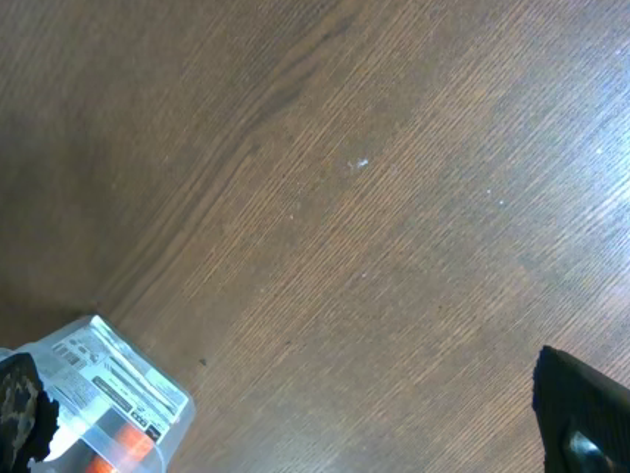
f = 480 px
what's the in-plane offset to the container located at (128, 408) from the tool tip's line
Use cm. Roughly is fine. Digits only. Count left and up as positive. (+9, -17)
I need the approach-axis distance from the fingertips to the container. Use cm. Roughly is fine. Digits only. 14
